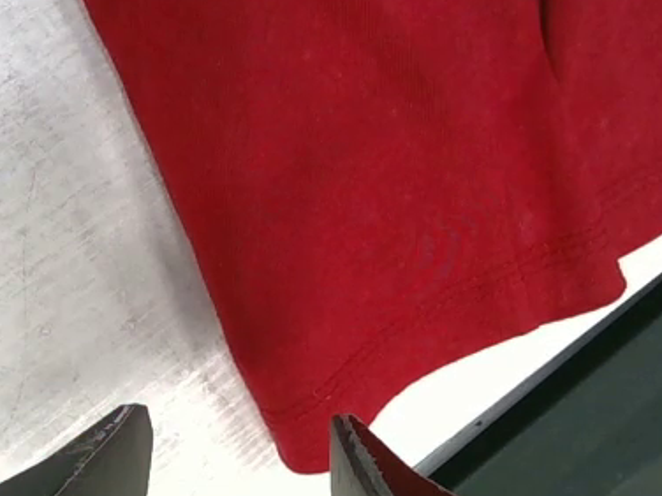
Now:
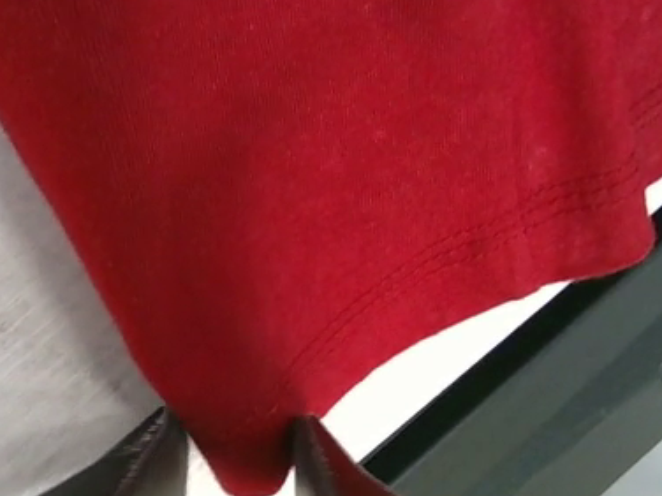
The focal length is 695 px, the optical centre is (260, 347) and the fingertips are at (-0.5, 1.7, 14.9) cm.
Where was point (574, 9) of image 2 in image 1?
[544, 117]
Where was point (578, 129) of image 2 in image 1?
[555, 200]
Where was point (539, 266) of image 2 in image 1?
[536, 307]
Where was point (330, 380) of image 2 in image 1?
[373, 388]
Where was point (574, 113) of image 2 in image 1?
[552, 189]
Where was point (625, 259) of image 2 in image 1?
[604, 303]
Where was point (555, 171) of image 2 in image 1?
[542, 232]
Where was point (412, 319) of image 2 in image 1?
[438, 344]
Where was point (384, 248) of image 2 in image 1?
[413, 284]
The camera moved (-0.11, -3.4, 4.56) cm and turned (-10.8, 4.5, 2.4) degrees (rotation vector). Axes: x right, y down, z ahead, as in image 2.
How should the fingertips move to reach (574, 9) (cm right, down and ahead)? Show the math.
In image 1: (544, 117)
Lens distortion: small
With the camera's turn undone = (544, 117) rotated by (10.8, -4.5, -2.4) degrees = (490, -42)
Disparity in x = 490 - 574 = -84 px
Pixels from centre = 490 - 260 = 230 px
Depth = (focal length × move right - pixels from centre × move ahead) / disparity = (695 × (-0.11) - 230 × 4.56) / (-84) = (-76.45 - 1048.8) / (-84) = -1125.25 / (-84) = 13.4 cm
Right of the camera ≈ 6.2 cm
Down from the camera ≈ -6.7 cm
From the fingertips = (right, down, depth) - fingertips = (6.2, -6.7, 13.4) - (-0.5, 1.7, 14.9) = (6.7, -8.4, -1.5) cm
Would the fingertips close on that exact spot? no
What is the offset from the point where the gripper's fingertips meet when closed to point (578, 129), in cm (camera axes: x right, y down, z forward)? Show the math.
In image 1: (555, 200)
Lens distortion: small
With the camera's turn undone = (555, 200) rotated by (10.8, -4.5, -2.4) degrees = (499, 51)
Disparity in x = 499 - 578 = -79 px
Pixels from centre = 499 - 260 = 239 px
Depth = (focal length × move right - pixels from centre × move ahead) / disparity = (695 × (-0.11) - 239 × 4.56) / (-79) = (-76.45 - 1089.84) / (-79) = -1166.29 / (-79) = 14.8 cm
Right of the camera = (x - centre x) × depth / focal length = (578 - 260) × 14.8 / 695 = 6.8 cm
Down from the camera = (y - centre y) × depth / focal length = (129 - 347) × 14.8 / 695 = -4.6 cm
From the fingertips = (right, down, depth) - fingertips = (6.8, -4.6, 14.8) - (-0.5, 1.7, 14.9) = (7.3, -6.3, -0.1) cm
Would the fingertips close on that exact spot? no
